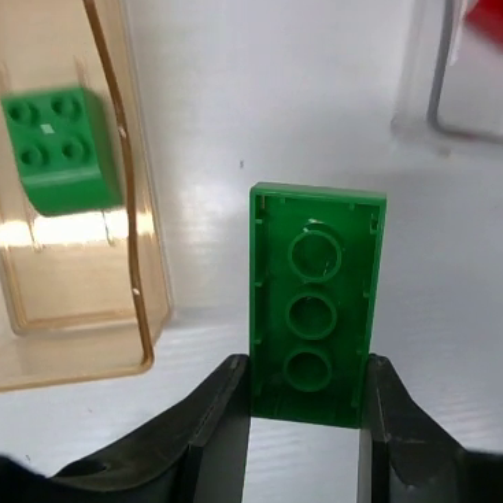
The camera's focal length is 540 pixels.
Question: What's the distance from my viewpoint to the green brick at x=59, y=135? Tell me briefly.
Answer: 20.4 centimeters.

Question: how far is it the green lego at x=315, y=237 to the green brick at x=59, y=135
Answer in a sentence.
Answer: They're about 12.7 centimeters apart.

Question: Checking: how far is the green lego at x=315, y=237 from my camera right now? Answer in a sentence.
Answer: Its depth is about 13.8 centimeters.

Question: What would the green lego at x=315, y=237 measure tip to tip? Tell me briefly.
Answer: Probably 6.5 centimeters.

Question: Grasp planning: width of the green brick at x=59, y=135? Tell me briefly.
Answer: roughly 3.5 centimeters

